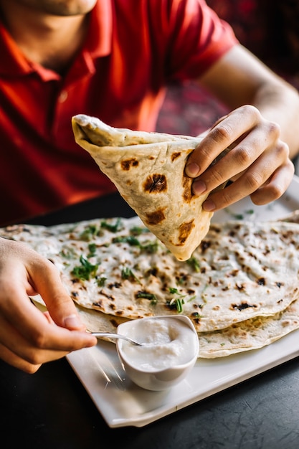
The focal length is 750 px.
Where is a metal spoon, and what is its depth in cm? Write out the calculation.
Location: (116, 337)
Edges: (91, 332), (142, 343)
Span in the image = sqrt((142 - 91)**2 + (343 - 332)**2) = 52 px
Physical span ~ 4.4 cm
Distance = focal length * physical span / span in the image = 750 * 4.4 / 52 = 63.5 cm
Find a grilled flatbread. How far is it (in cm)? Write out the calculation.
Location: (150, 179)
Edges: (83, 115), (202, 237)
Span in the image = sqrt((202 - 83)**2 + (237 - 115)**2) = 170 px
Physical span ~ 15.3 cm
Distance = focal length * physical span / span in the image = 750 * 15.3 / 170 = 67.5 cm
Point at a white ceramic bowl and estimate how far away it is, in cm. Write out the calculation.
Location: (158, 350)
Edges: (122, 363), (197, 336)
Span in the image = sqrt((197 - 122)**2 + (363 - 336)**2) = 80 px
Physical span ~ 6.8 cm
Distance = focal length * physical span / span in the image = 750 * 6.8 / 80 = 63.8 cm
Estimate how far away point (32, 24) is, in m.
0.897
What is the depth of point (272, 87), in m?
0.957
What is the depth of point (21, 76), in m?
0.908
